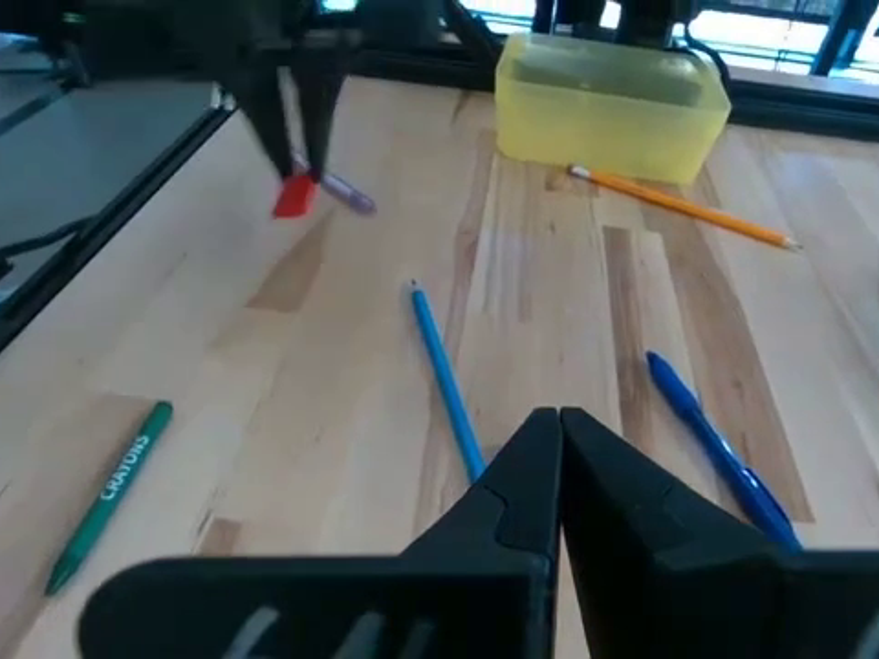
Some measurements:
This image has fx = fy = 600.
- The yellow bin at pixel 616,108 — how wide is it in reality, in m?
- 0.176 meters
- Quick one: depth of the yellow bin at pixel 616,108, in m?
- 0.452 meters
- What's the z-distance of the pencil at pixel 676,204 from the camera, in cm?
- 45.9 centimeters
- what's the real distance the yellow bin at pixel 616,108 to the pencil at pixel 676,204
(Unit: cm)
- 8.6 centimeters
